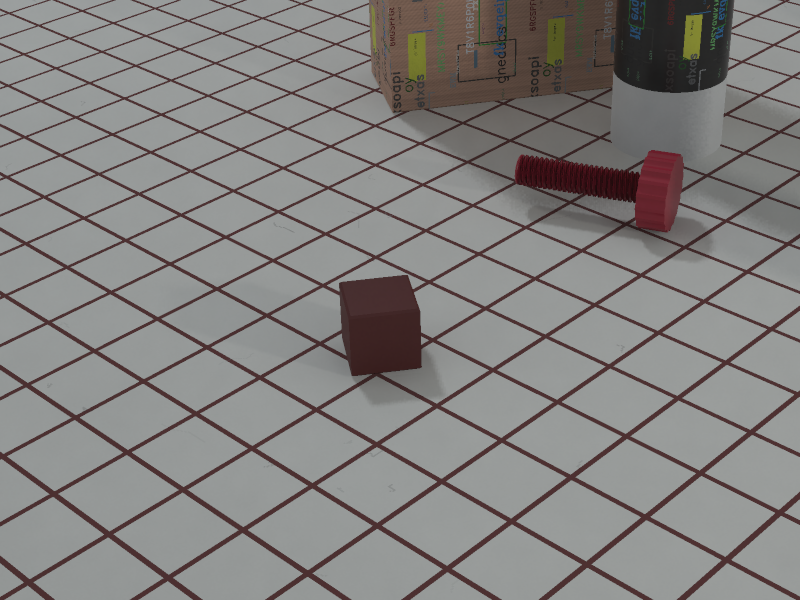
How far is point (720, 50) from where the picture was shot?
775 millimetres

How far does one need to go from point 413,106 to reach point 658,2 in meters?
0.166

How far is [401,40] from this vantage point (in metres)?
0.840

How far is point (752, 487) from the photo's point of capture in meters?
0.567

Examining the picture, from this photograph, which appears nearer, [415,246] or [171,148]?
[415,246]

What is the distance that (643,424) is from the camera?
602 mm

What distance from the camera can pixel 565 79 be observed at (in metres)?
0.874

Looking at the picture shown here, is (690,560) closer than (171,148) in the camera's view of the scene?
Yes

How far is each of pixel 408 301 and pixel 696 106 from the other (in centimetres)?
23.8

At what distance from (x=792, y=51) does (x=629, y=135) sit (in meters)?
0.181

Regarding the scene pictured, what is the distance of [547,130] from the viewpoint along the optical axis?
2.746ft

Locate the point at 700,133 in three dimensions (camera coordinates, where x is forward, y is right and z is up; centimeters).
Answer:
(79.4, 15.8, 8.8)

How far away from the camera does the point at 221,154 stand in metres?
0.823

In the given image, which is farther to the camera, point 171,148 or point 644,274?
point 171,148

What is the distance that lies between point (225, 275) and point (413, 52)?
8.08 inches

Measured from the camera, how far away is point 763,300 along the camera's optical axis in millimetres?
679

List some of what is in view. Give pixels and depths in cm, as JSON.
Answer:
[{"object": "cube", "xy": [380, 325], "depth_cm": 62.5}]

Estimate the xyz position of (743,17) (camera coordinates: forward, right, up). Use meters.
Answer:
(0.973, 0.222, 0.182)
